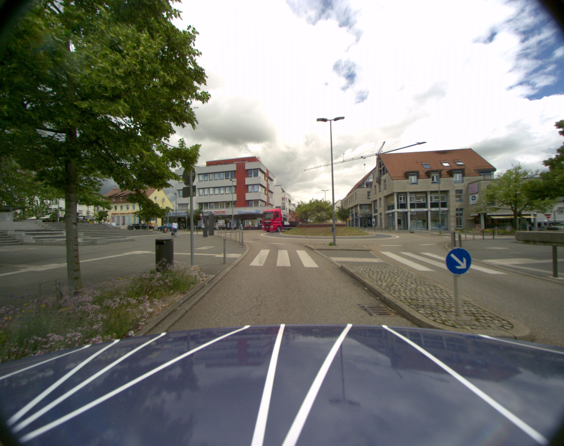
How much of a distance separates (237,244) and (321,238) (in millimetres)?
9675

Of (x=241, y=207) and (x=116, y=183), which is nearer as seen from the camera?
(x=116, y=183)

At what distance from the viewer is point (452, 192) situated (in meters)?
35.5

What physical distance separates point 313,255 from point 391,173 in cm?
3594

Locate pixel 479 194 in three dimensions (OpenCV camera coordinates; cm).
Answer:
(3287, -518, 3319)

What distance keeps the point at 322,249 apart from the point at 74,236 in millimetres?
19822

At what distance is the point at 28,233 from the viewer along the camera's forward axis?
1441 cm

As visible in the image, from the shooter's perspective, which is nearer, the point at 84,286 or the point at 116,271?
the point at 84,286

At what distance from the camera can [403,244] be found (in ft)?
52.5

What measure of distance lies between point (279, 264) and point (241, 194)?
135 feet

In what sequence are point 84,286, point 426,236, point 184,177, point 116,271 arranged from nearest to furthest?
1. point 184,177
2. point 84,286
3. point 116,271
4. point 426,236

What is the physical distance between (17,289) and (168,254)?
10.9 feet

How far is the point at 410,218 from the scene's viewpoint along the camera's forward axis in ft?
120

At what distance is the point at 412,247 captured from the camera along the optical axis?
1399 cm

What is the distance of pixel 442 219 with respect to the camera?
36381 millimetres

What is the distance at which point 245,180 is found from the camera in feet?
154

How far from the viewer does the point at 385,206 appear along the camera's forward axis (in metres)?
41.4

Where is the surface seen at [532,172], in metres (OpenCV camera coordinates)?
(33.31, -7.06, 26.44)

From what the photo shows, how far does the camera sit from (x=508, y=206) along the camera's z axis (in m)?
28.6

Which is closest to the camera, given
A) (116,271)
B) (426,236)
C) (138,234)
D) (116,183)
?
(116,183)

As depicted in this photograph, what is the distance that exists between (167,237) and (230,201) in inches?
1079

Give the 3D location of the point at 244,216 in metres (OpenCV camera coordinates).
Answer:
(-8.60, -2.03, 43.94)

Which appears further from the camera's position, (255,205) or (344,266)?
(255,205)
